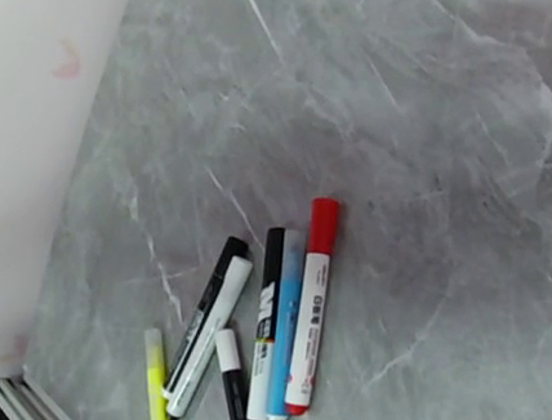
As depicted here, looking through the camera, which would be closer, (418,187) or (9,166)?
(418,187)

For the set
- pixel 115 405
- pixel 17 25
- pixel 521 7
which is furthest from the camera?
pixel 17 25

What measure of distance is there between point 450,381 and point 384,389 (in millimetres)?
45

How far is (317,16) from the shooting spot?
1.427 feet

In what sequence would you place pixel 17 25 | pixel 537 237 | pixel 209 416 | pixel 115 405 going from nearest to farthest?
pixel 537 237 < pixel 209 416 < pixel 115 405 < pixel 17 25

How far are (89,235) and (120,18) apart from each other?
344 millimetres

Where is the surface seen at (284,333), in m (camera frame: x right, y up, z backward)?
(0.006, -0.082, -0.364)

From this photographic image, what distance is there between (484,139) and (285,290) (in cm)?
16.8

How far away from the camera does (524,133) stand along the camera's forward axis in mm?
297

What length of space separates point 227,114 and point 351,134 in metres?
0.141

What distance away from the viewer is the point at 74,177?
2.143 ft

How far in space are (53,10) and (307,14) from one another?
1.342 ft

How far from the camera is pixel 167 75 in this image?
564mm

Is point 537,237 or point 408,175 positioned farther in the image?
point 408,175

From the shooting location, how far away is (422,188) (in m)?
0.337

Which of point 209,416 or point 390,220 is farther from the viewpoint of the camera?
point 209,416

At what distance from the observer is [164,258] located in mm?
490

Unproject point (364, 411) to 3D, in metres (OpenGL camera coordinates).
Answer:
(0.058, -0.123, -0.321)

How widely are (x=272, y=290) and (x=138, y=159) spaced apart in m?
0.254

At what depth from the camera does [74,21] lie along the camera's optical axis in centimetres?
69.0

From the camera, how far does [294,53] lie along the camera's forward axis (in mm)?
443

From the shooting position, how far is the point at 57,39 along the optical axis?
676 millimetres

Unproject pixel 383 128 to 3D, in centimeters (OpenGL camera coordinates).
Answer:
(7.5, 5.7, -36.7)
